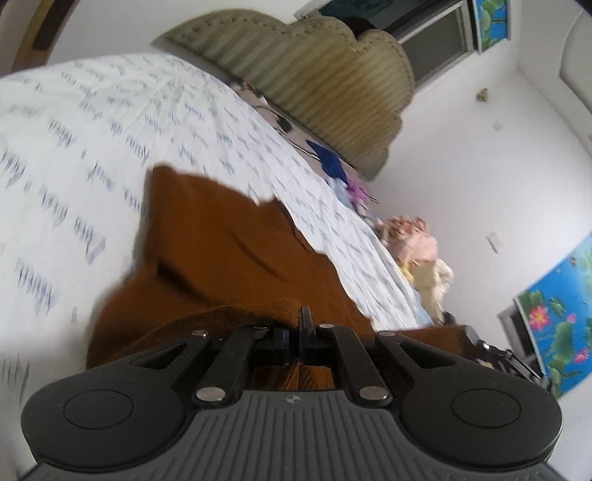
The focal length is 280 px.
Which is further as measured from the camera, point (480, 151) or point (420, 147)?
point (420, 147)

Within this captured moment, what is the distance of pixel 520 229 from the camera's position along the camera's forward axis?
1.80m

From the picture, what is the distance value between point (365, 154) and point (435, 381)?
2.23 meters

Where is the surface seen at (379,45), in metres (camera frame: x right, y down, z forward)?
(0.464, -1.058, 1.151)

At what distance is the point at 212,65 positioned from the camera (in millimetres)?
970

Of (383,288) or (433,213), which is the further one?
(433,213)

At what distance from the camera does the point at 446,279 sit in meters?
1.15

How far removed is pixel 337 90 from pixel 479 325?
215.0 centimetres

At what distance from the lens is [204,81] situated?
1.801ft

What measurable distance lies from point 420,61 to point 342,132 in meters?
0.78

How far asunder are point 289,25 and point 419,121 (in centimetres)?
155.0

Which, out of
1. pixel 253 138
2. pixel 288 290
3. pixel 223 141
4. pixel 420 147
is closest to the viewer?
pixel 288 290

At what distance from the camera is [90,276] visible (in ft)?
0.58

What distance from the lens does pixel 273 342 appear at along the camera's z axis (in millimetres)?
94

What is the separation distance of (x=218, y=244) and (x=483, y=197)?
2479 mm

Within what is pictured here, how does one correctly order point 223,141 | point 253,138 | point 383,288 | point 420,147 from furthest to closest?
1. point 420,147
2. point 383,288
3. point 253,138
4. point 223,141

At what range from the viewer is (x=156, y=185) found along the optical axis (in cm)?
26.6

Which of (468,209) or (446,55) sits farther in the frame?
(468,209)

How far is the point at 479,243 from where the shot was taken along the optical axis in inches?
78.74

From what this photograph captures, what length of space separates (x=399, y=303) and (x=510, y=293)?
1913 millimetres

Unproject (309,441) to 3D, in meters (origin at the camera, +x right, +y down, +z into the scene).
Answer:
(0.004, 0.040, 0.046)

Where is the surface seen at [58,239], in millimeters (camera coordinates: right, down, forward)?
(-186, -3, 162)

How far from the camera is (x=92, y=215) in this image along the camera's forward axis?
0.20 meters
